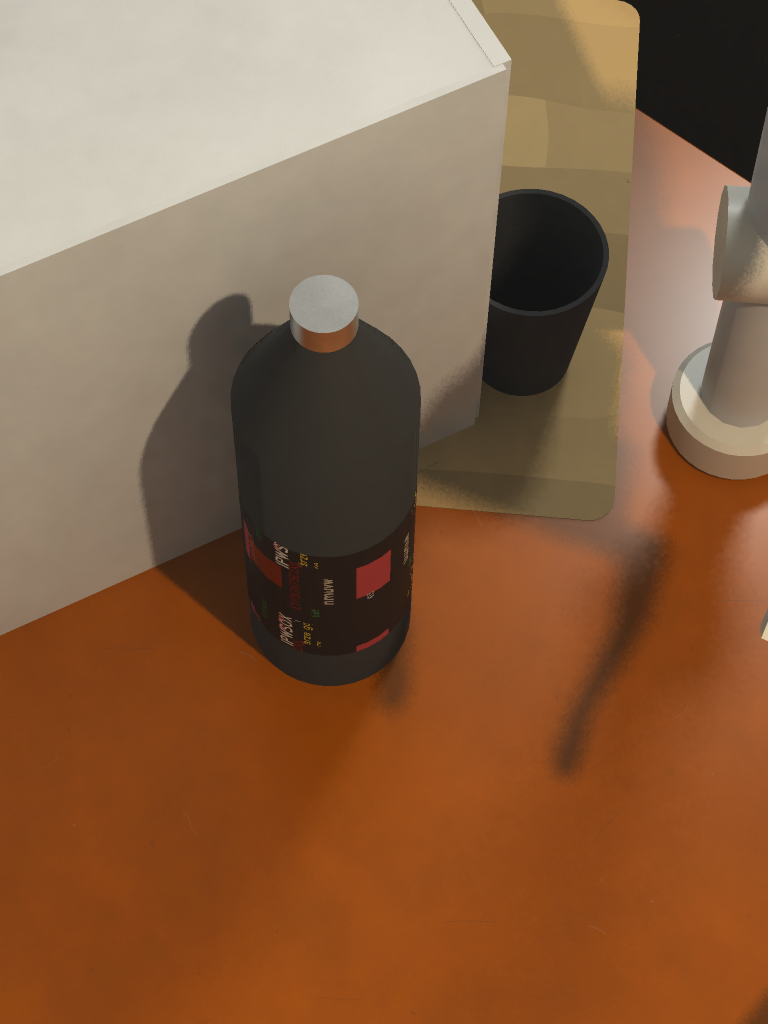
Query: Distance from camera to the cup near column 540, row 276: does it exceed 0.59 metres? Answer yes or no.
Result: yes
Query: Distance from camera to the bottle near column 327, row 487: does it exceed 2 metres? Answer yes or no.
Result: no
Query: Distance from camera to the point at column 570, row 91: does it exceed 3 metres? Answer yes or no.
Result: no
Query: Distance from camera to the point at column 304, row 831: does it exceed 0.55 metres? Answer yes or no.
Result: yes
